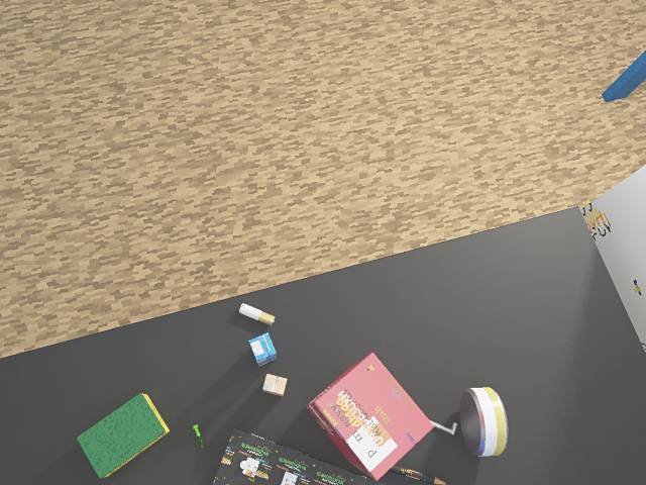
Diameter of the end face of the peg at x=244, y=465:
0.9 centimeters
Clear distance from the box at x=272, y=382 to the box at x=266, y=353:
1.8 centimeters
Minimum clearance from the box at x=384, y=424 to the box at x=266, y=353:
7.5 centimeters
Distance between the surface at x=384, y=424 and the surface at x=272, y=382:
19.8 centimeters
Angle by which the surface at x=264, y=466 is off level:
0 deg
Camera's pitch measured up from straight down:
19 deg
